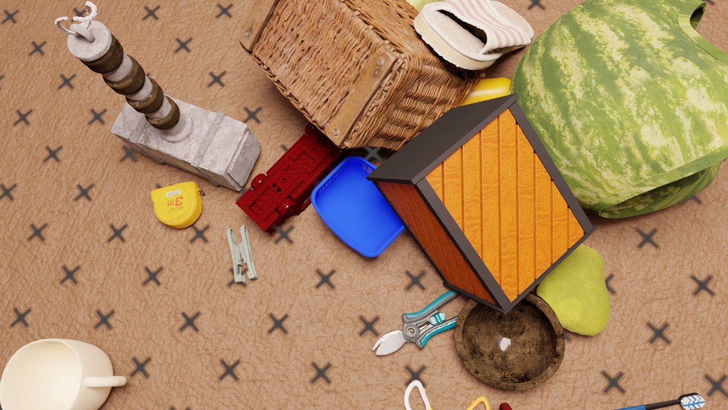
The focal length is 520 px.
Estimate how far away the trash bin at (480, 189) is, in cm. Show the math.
Edges: (433, 123), (544, 277)
Real size ≈ 21.3 cm
Apparent size = √((544 − 433)² + (277 − 123)²) = 190 px
Depth = focal length × real size ÷ apparent size = 520 × 21.3 ÷ 190 = 58.3 cm
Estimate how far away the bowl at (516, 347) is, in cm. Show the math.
Edges: (455, 341), (565, 341)
Real size ≈ 13.0 cm
Apparent size = 565 − 455 = 110 px
Depth = focal length × real size ÷ apparent size = 520 × 13.0 ÷ 110 = 61.5 cm
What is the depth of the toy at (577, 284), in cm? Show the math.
Edges: (553, 269), (605, 326)
Real size ≈ 9.3 cm
Apparent size = √((605 − 553)² + (326 − 269)²) = 77 px
Depth = focal length × real size ÷ apparent size = 520 × 9.3 ÷ 77 = 62.8 cm
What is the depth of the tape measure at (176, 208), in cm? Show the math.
Edges: (153, 205), (202, 205)
Real size ≈ 6.7 cm
Apparent size = 202 − 153 = 49 px
Depth = focal length × real size ÷ apparent size = 520 × 6.7 ÷ 49 = 71.1 cm
